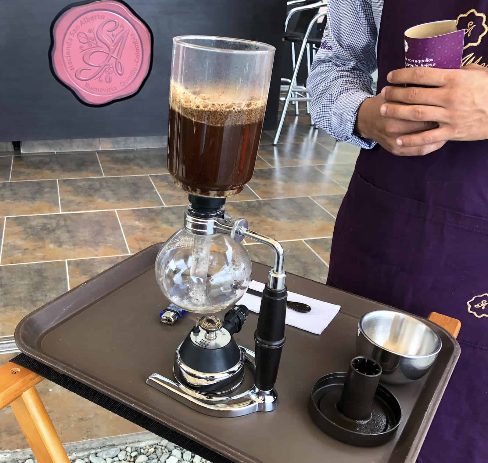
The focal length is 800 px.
[request] Check whether the white paper napkin seen at (294, 316) lies at a greater depth than the black plastic filter holder seen at (355, 405). Format: JSON
[reply] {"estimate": true}
[request] Check whether the point at (143, 358) lies at a greater depth than the point at (250, 72). Format: JSON
[reply] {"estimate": true}
[request] Under 50 inches from the camera, the siphon coffee maker seen at (213, 235)? Format: JSON
[reply] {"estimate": true}
[request] Would you say the stainless steel bowl seen at (397, 345) lies more than 52 inches from where the camera is? Format: JSON
[reply] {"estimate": false}
[request] Tell me the distance from the camera to the point at (437, 28). (in inches) No need to be exact. Format: JSON
[reply] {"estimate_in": 31}
[request] Quick one: depth of the point at (215, 297)? (in inches) No need to be exact. Format: JSON
[reply] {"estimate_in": 31}
[request] Any idea how far the siphon coffee maker seen at (213, 235) is from the stainless steel bowl seen at (397, 345)? (in inches) No need to be exact. Format: JSON
[reply] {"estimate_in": 10}
